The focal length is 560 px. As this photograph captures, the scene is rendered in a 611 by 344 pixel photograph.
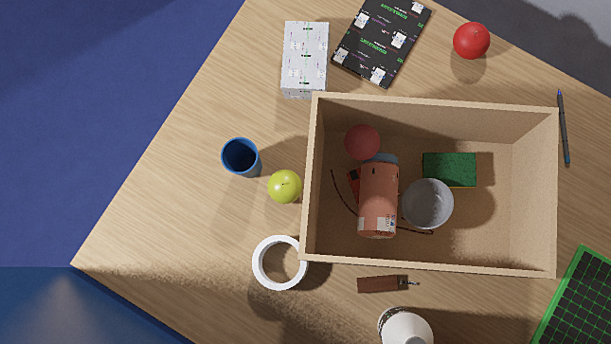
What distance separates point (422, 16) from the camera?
3.629 feet

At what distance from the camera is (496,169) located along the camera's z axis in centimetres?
104.9

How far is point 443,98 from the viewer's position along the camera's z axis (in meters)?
1.084

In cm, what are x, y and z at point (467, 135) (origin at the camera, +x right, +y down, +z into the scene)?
(29.7, -6.8, 101.8)

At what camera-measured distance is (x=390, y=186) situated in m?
0.967

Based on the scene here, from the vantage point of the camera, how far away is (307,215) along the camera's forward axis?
0.846 m

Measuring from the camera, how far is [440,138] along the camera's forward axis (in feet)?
3.491

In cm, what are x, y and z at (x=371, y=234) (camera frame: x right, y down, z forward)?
(11.3, 10.7, 95.7)

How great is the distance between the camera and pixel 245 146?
1.032 metres

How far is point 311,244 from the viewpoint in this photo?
0.948 metres

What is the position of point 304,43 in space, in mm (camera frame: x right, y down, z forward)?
(-1, -239, 1053)

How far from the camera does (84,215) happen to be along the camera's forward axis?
6.788 feet

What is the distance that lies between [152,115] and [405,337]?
5.178 ft
